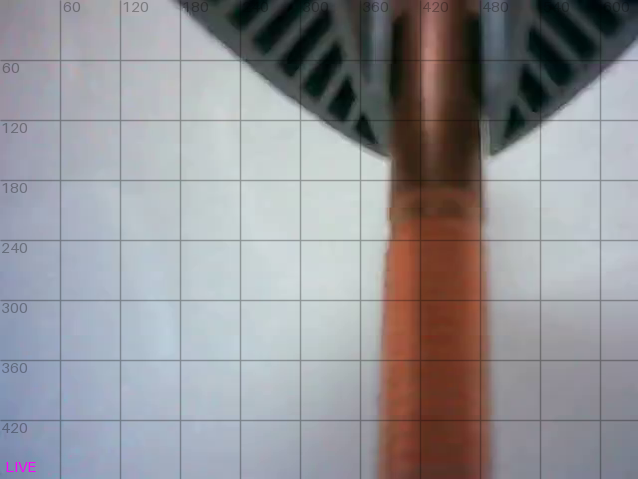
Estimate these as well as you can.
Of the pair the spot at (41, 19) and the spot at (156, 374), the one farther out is the spot at (156, 374).
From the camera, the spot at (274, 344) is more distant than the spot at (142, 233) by 2.7 cm.
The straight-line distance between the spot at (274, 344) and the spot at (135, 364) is 5.1 cm.
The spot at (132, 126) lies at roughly 13.4 cm from the camera.
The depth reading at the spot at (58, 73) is 12.5 cm.
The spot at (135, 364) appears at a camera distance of 16.6 cm.
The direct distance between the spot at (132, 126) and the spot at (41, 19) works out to 3.4 cm.
